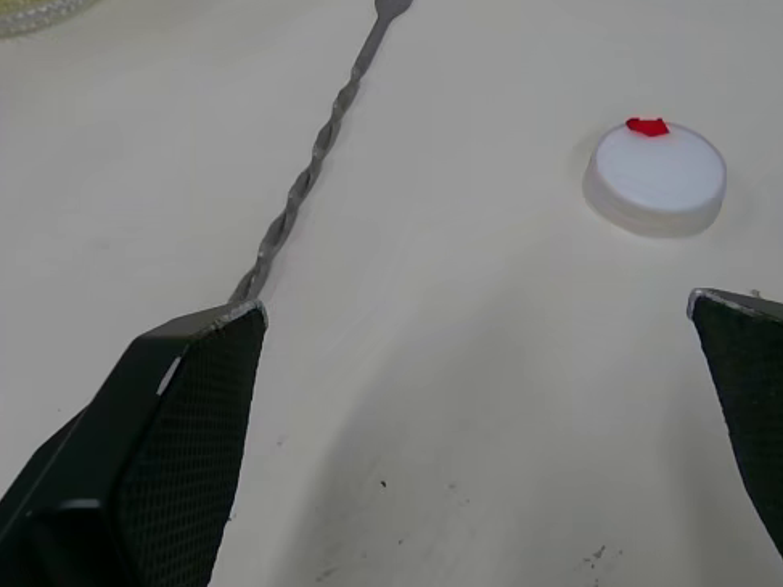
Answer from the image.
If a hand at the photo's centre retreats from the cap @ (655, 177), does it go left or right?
left
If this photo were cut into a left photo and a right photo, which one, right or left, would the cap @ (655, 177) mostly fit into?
right
